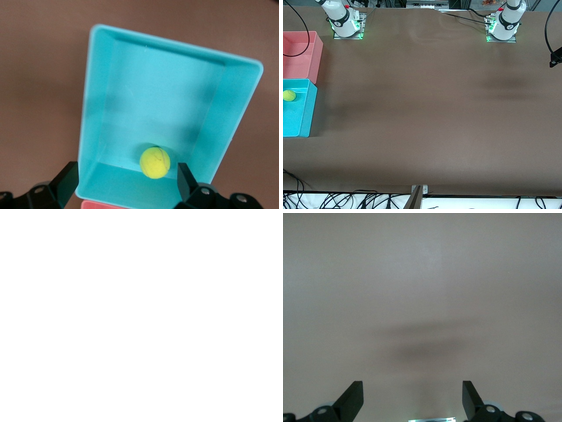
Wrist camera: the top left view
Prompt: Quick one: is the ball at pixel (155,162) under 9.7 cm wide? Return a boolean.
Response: true

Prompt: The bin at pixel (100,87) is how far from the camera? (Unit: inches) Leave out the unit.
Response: 12.3

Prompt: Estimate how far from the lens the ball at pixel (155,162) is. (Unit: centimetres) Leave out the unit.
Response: 33.2

